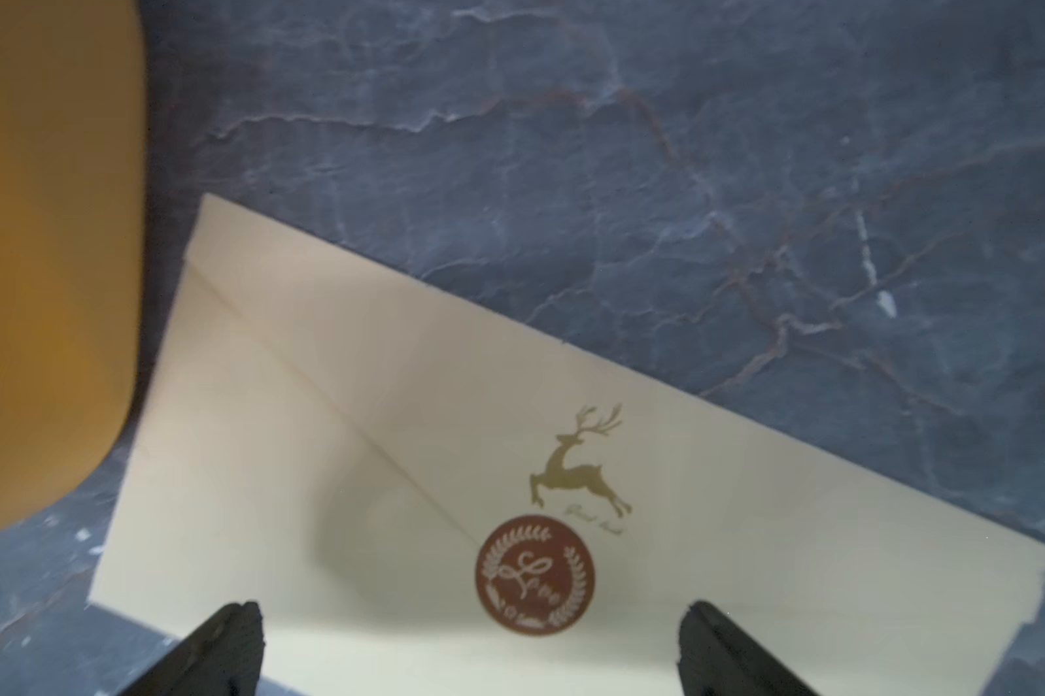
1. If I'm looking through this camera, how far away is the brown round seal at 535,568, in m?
Its depth is about 0.113 m.
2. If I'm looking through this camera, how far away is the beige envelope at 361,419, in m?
Its depth is about 0.113 m.
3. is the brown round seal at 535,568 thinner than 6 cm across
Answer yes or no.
Yes.
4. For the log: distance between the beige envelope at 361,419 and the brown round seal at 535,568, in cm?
That's roughly 5.7 cm.
